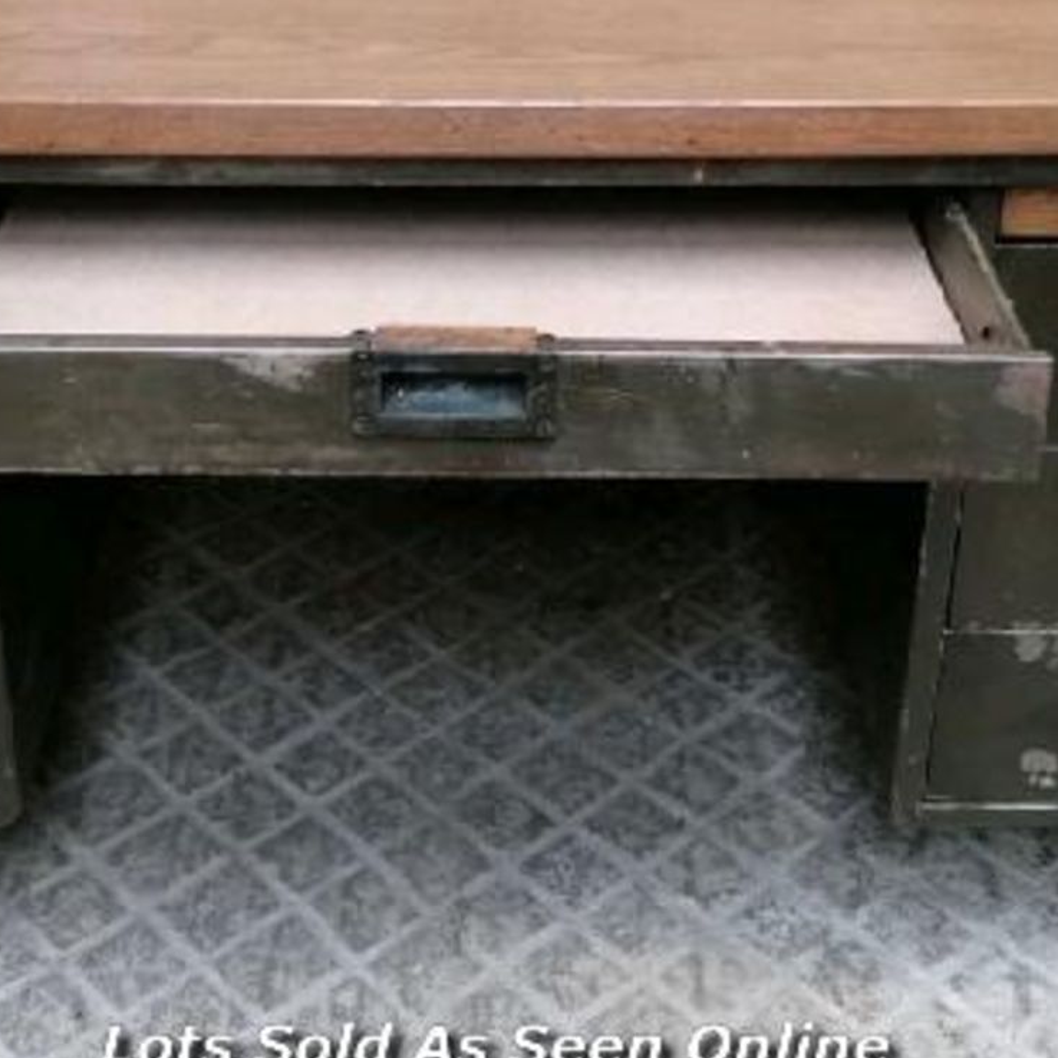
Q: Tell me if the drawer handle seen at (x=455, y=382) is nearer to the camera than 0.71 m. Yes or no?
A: No
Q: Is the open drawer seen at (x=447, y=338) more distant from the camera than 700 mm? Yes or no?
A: Yes
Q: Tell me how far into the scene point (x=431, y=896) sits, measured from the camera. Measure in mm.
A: 2121 mm
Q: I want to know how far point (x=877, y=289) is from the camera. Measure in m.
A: 1.654 m
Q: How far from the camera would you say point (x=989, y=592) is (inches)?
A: 71.6 in
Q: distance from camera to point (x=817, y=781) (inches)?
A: 88.8 in
